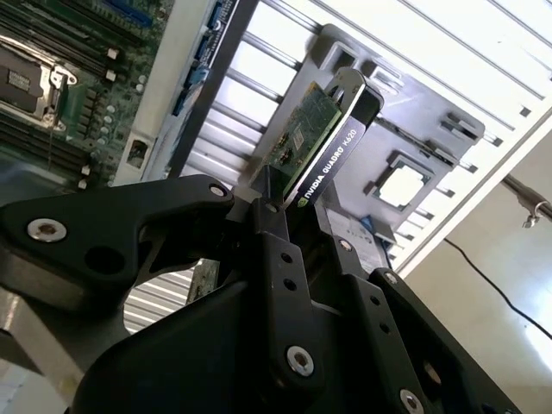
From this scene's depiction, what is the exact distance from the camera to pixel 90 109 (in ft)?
1.151

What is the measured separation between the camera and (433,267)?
5.365 feet

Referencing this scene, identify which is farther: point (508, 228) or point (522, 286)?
point (522, 286)

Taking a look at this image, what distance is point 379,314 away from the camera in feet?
0.284

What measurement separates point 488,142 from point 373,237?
174 millimetres

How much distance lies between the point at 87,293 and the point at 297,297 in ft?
0.142

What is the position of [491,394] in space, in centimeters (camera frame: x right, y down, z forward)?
(5.1, 4.5, 8.0)

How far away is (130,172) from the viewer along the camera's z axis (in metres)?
0.231

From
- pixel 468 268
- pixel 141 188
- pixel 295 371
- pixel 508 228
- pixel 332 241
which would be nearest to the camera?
pixel 295 371

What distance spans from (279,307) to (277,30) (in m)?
0.330

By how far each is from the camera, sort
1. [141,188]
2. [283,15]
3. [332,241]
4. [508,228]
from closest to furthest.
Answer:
[141,188] → [332,241] → [283,15] → [508,228]

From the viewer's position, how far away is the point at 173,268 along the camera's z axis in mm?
101

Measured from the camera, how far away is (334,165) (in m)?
0.129

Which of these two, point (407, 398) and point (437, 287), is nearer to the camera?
point (407, 398)

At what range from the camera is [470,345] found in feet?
6.376

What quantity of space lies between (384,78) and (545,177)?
142.8 cm

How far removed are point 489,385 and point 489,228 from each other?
1711mm

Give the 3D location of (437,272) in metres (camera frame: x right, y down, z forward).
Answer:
(0.793, 0.325, 1.655)

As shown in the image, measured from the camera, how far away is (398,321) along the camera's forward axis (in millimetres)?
104

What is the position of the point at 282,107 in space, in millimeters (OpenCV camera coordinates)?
(8, -108, 374)

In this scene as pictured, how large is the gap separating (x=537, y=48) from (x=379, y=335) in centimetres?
41.0

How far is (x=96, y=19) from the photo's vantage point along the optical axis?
0.311 m

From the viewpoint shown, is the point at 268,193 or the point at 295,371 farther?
the point at 268,193
